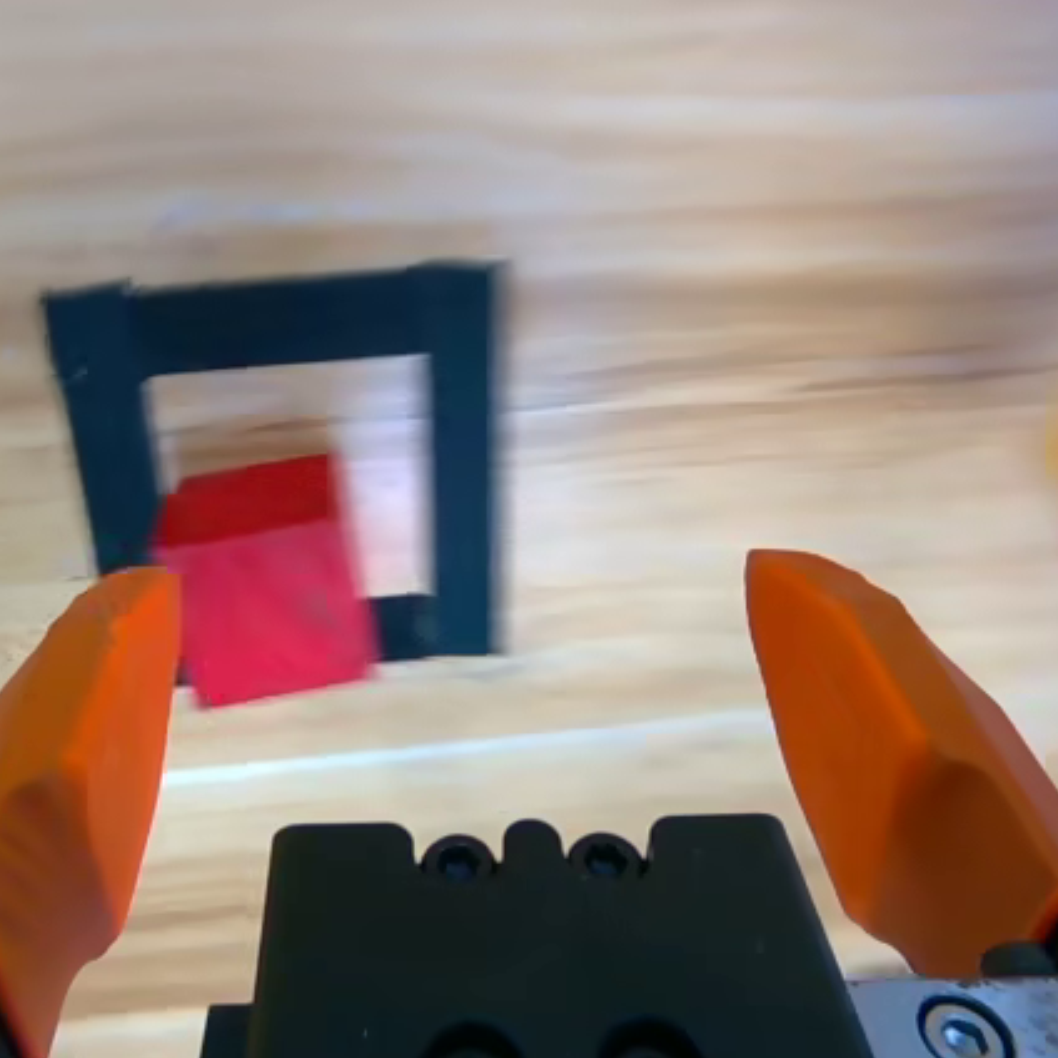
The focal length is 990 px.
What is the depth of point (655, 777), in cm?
28.7
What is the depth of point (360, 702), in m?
0.27
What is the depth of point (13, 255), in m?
0.21
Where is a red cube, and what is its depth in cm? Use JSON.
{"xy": [253, 545], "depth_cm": 19.5}
